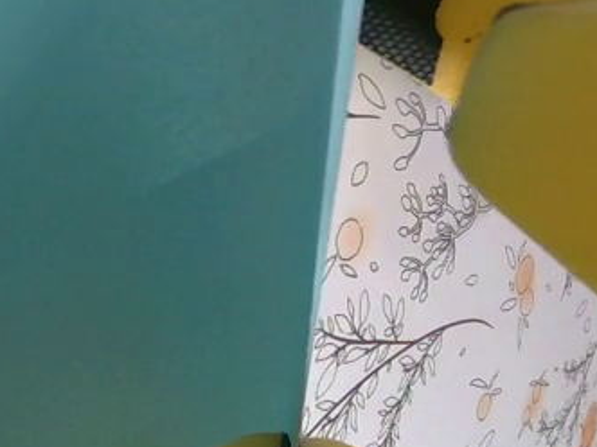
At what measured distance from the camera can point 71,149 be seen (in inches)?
3.39

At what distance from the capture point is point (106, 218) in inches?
3.57

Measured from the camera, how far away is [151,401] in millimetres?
100

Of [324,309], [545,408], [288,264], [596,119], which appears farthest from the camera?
[545,408]

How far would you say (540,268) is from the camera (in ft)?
0.751

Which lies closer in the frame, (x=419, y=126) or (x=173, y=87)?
(x=173, y=87)

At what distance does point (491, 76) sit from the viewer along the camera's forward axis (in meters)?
0.062

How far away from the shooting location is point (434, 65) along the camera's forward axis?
0.118 m

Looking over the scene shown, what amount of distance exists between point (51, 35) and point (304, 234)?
0.141 ft

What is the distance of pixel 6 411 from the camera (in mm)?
90

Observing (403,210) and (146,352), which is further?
(403,210)

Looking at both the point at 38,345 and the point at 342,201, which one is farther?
the point at 342,201

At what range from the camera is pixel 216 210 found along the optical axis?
0.096m

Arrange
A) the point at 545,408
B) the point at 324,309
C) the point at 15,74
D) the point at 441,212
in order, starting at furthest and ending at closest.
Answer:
the point at 545,408 → the point at 441,212 → the point at 324,309 → the point at 15,74

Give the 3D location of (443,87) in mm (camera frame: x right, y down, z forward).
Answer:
(25, -23, 120)

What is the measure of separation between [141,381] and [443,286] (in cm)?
10.1

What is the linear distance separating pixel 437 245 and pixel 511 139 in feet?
0.381

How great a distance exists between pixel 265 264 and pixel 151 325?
0.059 ft

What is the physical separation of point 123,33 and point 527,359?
0.185 meters

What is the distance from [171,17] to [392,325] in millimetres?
99

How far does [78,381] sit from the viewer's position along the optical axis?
0.094m

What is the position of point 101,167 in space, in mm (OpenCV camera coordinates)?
(-25, -7, 88)

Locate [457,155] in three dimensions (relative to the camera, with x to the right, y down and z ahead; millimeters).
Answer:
(15, -6, 65)
